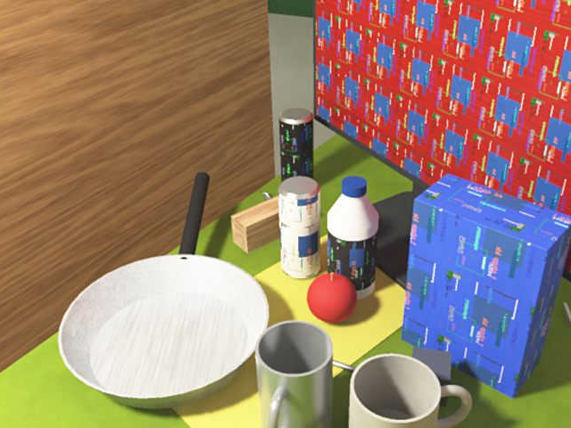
- What's the range from the camera to the can at (x=296, y=144)? (in mm) Answer in JSON.
- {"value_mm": 1008}
- How far away does the box at (x=484, y=279) sit from the point where this was shot? (in mm) Answer in JSON.
- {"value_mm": 661}
- Let me check the distance from the box at (x=484, y=279) to the can at (x=296, y=144). (in mm) Answer in JSON.
- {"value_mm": 429}
- What's the extra depth of the bottle at (x=353, y=236) beyond the mug at (x=401, y=395)? (in mm) Answer in JSON.
- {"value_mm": 110}
- Pixel (x=408, y=426) is how far from the camera? (in mm) Answer in JSON.
- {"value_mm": 587}
- how much further back is pixel (x=421, y=155) compared to pixel (x=525, y=25)
(in mm) Answer in JSON.
- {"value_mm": 206}
- What distance separates pixel (x=322, y=217) from the camera? (in mm) Answer in JSON.
- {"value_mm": 1010}
- Is pixel (x=285, y=234) less than 500 mm away from where the picture was taken? Answer in JSON.
- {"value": false}
